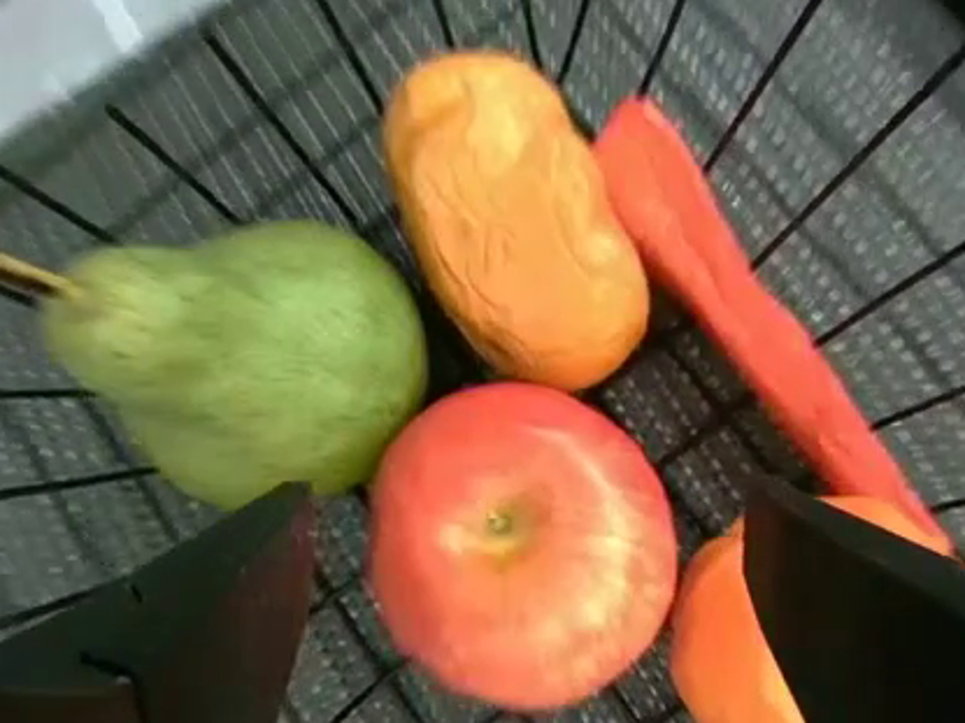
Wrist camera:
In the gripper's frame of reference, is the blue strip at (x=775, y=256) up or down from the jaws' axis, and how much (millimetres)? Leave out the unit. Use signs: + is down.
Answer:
not in frame
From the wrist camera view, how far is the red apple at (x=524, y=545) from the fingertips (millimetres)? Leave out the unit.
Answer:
49
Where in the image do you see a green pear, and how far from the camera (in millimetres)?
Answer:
(x=236, y=361), 159 mm
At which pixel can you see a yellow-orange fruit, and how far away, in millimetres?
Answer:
(x=512, y=212), 173 mm
